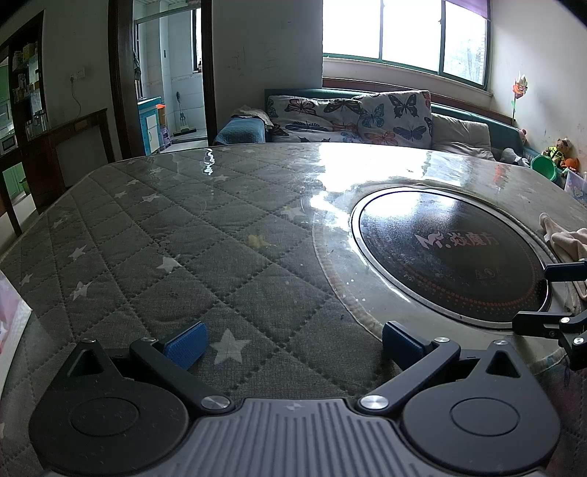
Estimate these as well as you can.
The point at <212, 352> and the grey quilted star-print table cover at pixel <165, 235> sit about 14 cm from each other.
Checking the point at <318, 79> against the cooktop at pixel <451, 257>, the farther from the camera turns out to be the point at <318, 79>.
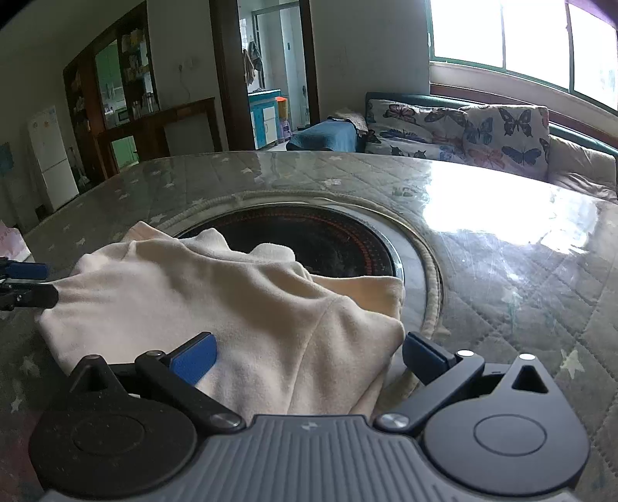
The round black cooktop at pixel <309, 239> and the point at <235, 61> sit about 245 cm from each other.
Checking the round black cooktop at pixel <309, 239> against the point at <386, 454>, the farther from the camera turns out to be the round black cooktop at pixel <309, 239>.
